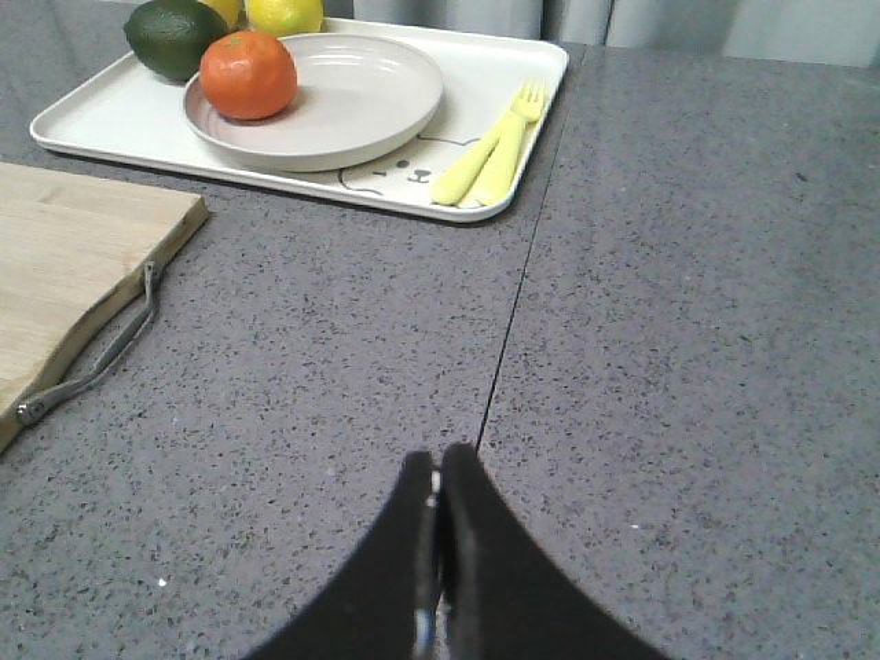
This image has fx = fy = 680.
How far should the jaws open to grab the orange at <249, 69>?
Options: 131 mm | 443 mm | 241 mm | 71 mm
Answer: 71 mm
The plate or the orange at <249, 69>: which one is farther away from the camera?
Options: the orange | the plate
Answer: the plate
